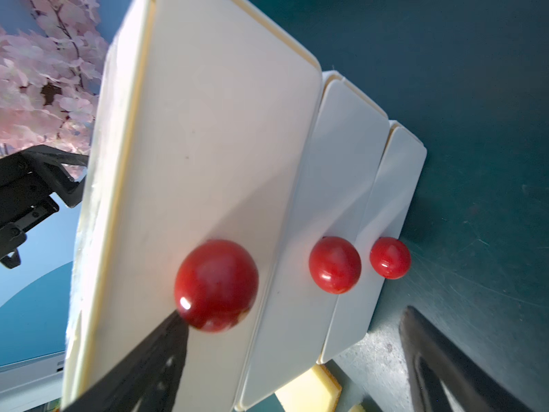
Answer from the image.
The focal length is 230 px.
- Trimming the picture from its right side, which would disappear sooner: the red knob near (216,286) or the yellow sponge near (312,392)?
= the yellow sponge
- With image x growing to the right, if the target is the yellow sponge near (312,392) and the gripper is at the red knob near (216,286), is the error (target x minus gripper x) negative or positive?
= positive
